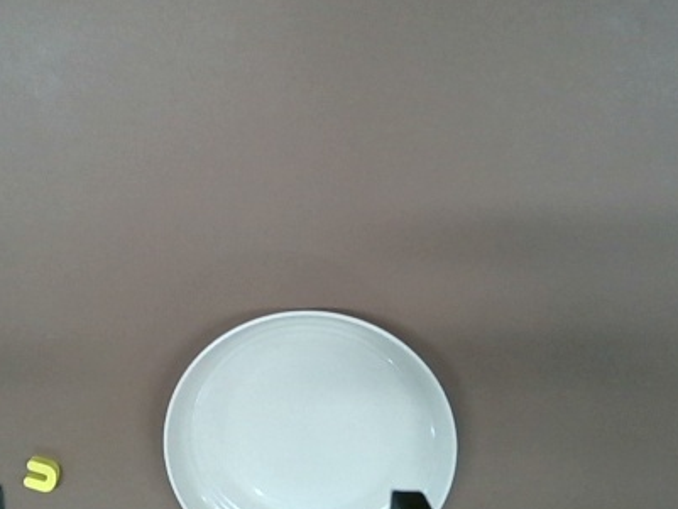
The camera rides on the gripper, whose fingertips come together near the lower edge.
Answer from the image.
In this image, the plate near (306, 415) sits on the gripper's right.
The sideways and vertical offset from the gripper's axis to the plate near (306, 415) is 6 centimetres right and 8 centimetres down.
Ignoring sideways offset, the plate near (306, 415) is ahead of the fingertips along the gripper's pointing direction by 29 centimetres.
